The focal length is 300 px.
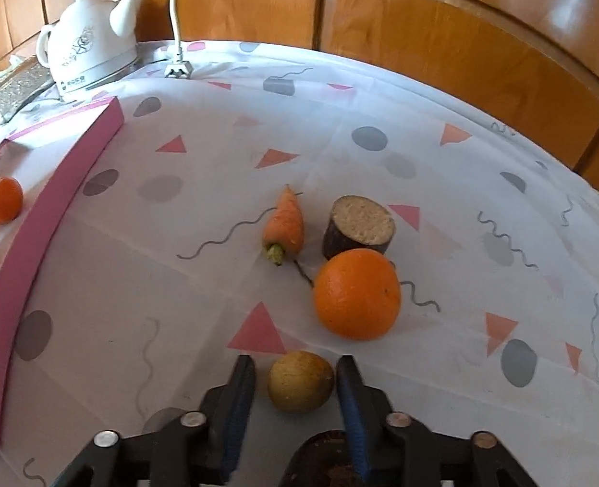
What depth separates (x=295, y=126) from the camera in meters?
0.24

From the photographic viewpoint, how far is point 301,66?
321mm

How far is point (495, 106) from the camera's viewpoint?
280 mm

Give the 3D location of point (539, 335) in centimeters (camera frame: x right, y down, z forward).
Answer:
(16.1, 5.4, 14.1)

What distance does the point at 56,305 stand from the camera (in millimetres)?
122

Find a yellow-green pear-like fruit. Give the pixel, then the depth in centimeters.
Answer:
[301,380], 9.9 centimeters

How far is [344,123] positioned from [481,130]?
0.542 feet

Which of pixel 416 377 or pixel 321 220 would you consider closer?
pixel 416 377

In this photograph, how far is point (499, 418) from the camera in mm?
108

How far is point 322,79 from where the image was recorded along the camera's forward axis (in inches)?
11.75

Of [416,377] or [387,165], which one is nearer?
[416,377]

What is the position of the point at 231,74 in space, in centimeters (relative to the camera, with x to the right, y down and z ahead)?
(-8.2, -21.3, 31.7)

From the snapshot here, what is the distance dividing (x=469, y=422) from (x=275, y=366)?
4.03 inches

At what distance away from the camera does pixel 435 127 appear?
22.4cm

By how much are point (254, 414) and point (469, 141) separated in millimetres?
255

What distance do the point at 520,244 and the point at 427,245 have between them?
0.324 feet

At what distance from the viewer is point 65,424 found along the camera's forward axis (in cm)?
8.5

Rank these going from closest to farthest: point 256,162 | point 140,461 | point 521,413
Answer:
1. point 140,461
2. point 521,413
3. point 256,162
